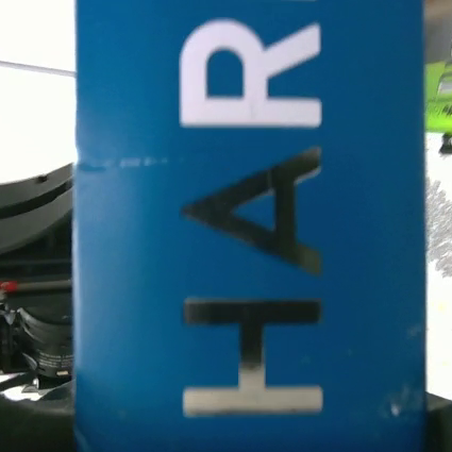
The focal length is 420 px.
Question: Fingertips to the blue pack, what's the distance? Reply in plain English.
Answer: Around 0.105 m, I'd say.

